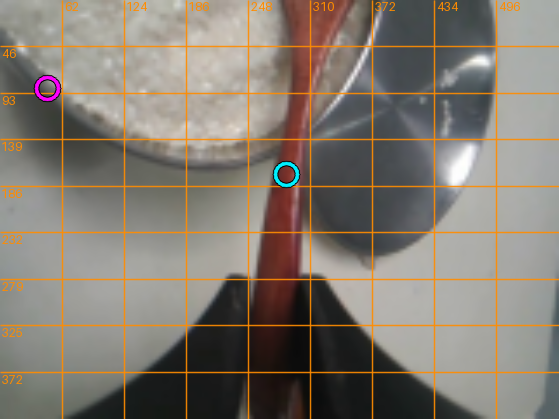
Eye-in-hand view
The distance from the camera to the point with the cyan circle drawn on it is 4.5 in.
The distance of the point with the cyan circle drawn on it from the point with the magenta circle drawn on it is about 2.5 in.
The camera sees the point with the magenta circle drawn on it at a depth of 4.3 in.
